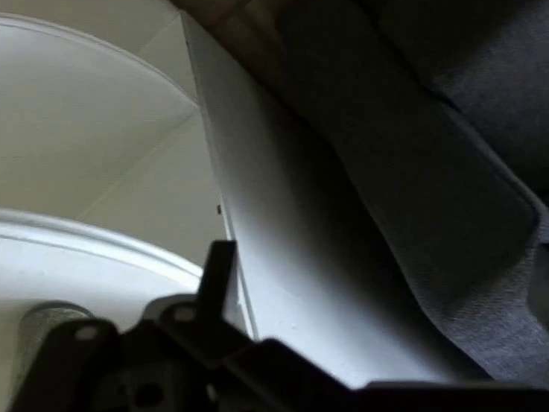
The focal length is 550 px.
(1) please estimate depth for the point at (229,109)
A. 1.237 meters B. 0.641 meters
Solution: B. 0.641 meters
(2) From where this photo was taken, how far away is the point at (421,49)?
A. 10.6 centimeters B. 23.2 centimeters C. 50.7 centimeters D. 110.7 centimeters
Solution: C. 50.7 centimeters
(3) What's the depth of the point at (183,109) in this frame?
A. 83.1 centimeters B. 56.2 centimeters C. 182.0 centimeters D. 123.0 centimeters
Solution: B. 56.2 centimeters
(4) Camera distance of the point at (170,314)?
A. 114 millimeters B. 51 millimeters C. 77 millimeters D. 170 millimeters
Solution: A. 114 millimeters
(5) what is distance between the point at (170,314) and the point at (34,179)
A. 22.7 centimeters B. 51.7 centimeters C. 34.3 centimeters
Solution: B. 51.7 centimeters
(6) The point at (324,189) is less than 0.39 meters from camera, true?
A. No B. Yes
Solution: A. No
